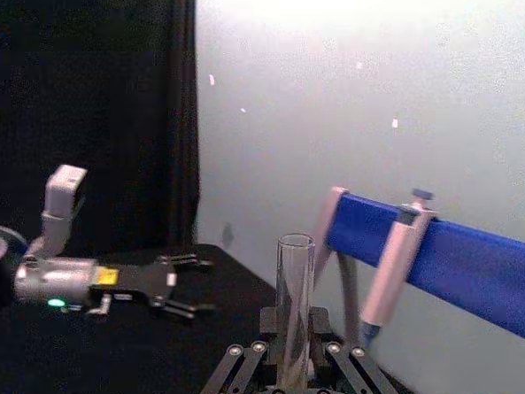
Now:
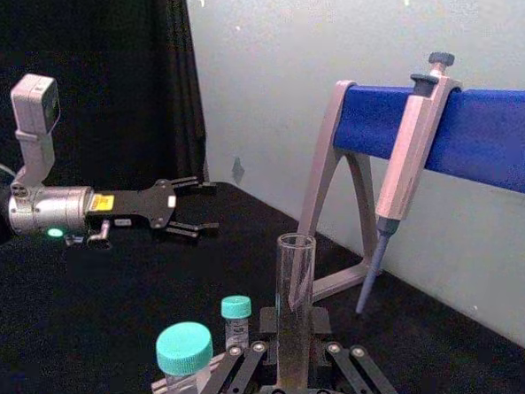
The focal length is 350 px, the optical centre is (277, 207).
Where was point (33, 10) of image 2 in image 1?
[56, 73]
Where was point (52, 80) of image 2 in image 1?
[83, 171]
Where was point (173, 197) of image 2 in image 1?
[172, 275]
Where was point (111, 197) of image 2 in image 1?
[114, 272]
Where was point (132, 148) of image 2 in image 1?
[127, 203]
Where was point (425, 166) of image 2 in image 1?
[406, 280]
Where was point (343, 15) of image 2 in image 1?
[339, 121]
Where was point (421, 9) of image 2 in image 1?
[407, 132]
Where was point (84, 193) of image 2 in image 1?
[90, 266]
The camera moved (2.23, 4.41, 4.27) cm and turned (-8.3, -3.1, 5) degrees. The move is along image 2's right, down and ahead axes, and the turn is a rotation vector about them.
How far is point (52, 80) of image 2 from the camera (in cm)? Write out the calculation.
In image 1: (83, 171)
Lens distortion: small
Corrected for the turn = (83, 171) rotated by (8.3, 3.1, -5) degrees = (99, 137)
Disparity in y = 137 − 80 = 57 px
Pixels from centre = 137 − 207 = -70 px
Depth = (focal length × move down − pixels from centre × move ahead) / disparity = (350 × 4.41 − (-70) × 4.27) / 57 = (1543.5 − (-298.9)) / 57 = 1842.4 / 57 = 32.3 cm
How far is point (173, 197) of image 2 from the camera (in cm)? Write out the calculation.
In image 1: (172, 275)
Lens distortion: small
Corrected for the turn = (172, 275) rotated by (8.3, 3.1, -5) degrees = (198, 231)
Disparity in y = 231 − 197 = 34 px
Pixels from centre = 231 − 207 = 24 px
Depth = (focal length × move down − pixels from centre × move ahead) / disparity = (350 × 4.41 − 24 × 4.27) / 34 = (1543.5 − 102.48) / 34 = 1441.02 / 34 = 42.4 cm
